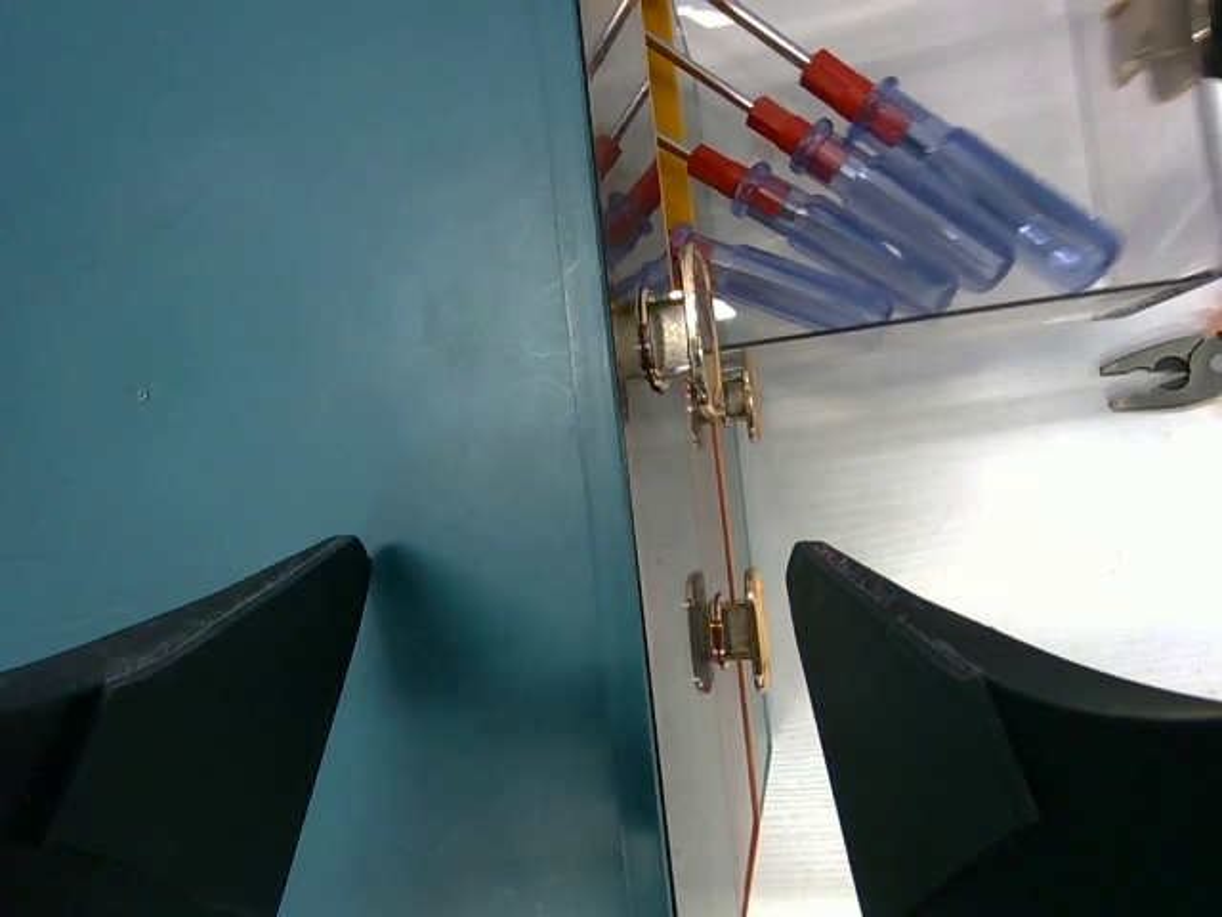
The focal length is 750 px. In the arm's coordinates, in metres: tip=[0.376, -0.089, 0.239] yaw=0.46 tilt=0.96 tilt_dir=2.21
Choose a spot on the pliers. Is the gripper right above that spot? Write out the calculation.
Pliers: at (1169, 392)
Where the gripper would land: (576, 555)
Offset right in the picture: about 0.196 m
Offset up in the picture: about 0.059 m
Picture right, in the arm's axes = (cos(yaw), sin(yaw)) = (cos(0.46), sin(0.46)) = (0.896, 0.444)
Picture up, in the arm's axes = (-sin(yaw), cos(yaw)) = (-0.444, 0.896)
Move = offset right * picture right + offset up * picture up = 0.196 * (0.896, 0.444) + 0.059 * (-0.444, 0.896) = (0.149, 0.140) m
Target = tip + move = (0.376, -0.089) + (0.149, 0.140) = (0.525, 0.051) m
Length of the move = sqrt(0.149^2 + 0.140^2) = 0.204 m
Lined up (within 0.02 m)? 0.204 >= 0.02, so no
